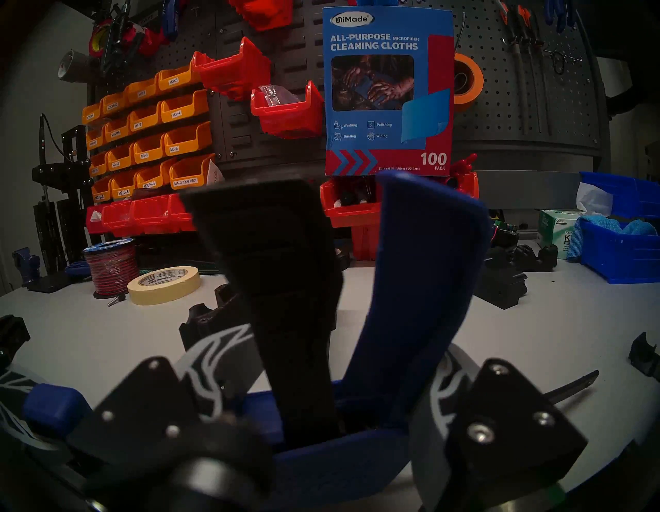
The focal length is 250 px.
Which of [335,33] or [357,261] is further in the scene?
[357,261]

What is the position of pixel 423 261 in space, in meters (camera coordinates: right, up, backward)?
(0.027, -0.002, -0.067)

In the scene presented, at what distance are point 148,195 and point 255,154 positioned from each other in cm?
25.9

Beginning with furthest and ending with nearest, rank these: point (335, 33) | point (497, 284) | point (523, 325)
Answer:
point (335, 33)
point (497, 284)
point (523, 325)

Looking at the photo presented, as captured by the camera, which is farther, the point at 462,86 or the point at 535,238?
the point at 535,238

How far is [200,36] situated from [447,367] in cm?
79.8

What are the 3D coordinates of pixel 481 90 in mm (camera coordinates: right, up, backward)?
(329, 344, -462)

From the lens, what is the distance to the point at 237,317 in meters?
0.223

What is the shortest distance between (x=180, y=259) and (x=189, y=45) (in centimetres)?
53.3

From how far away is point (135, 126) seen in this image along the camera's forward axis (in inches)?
20.42

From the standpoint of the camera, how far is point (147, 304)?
1.145 ft

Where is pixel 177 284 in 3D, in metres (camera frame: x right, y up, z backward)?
(-0.226, -0.046, -0.366)

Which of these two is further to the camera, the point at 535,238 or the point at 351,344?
the point at 535,238

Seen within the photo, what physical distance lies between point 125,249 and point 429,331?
0.503 metres

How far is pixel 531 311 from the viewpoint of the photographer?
254 mm

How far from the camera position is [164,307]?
1.115 ft

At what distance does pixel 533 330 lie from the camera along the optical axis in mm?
220

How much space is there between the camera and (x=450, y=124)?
0.324 meters

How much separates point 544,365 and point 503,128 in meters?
0.511

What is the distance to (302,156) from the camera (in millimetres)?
565

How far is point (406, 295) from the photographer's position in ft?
0.236

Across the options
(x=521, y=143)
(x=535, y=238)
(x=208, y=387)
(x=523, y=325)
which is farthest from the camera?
(x=535, y=238)

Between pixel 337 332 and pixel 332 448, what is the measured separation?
7.25 inches
